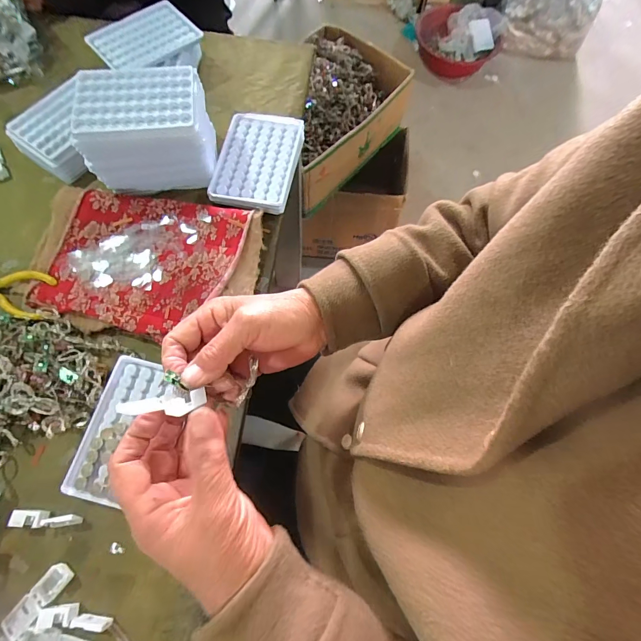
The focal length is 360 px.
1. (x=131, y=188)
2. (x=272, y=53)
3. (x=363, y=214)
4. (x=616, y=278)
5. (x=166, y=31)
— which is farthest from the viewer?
(x=363, y=214)

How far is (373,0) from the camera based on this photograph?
1592 mm

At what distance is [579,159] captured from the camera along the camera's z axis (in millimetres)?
186

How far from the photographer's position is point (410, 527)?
211mm

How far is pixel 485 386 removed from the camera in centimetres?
20.0

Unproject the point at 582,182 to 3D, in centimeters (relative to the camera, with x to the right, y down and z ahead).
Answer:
(12.9, -6.8, 17.9)

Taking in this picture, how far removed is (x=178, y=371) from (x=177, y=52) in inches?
18.38

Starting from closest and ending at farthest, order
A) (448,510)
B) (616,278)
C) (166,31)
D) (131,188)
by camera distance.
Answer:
1. (616,278)
2. (448,510)
3. (131,188)
4. (166,31)

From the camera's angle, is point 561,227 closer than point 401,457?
Yes

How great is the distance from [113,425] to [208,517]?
0.192 m

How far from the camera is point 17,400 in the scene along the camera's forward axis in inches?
12.67

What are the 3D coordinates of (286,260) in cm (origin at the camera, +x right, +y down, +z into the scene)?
(-9.9, -17.4, 103.8)

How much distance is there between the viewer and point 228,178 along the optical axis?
0.433m

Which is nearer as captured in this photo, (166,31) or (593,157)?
(593,157)

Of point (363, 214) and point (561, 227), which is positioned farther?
point (363, 214)

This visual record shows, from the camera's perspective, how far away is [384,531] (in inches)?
8.72

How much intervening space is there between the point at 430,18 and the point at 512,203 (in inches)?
65.10

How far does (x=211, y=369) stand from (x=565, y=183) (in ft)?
0.762

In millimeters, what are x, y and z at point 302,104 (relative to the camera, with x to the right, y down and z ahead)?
(-26, -309, 510)

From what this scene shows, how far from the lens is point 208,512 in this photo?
0.199 m

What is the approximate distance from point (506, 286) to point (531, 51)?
185.9 centimetres

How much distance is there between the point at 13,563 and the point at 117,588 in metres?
0.096

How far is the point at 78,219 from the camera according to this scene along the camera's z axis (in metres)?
0.394
